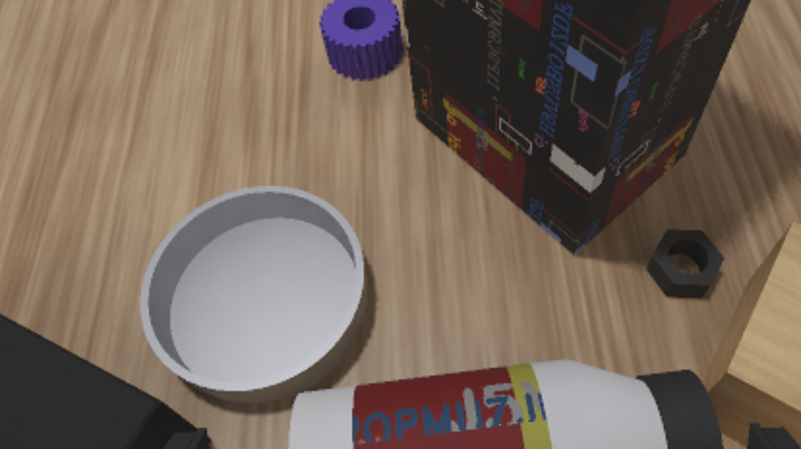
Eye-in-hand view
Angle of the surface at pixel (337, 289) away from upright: 90 degrees
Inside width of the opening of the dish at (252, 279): 0.063 meters
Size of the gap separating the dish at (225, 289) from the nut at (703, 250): 0.090 meters
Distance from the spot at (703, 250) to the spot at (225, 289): 0.154 meters
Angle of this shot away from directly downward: 30 degrees
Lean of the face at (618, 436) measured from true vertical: 65 degrees
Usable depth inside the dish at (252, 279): 0.015 meters
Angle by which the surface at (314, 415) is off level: 31 degrees
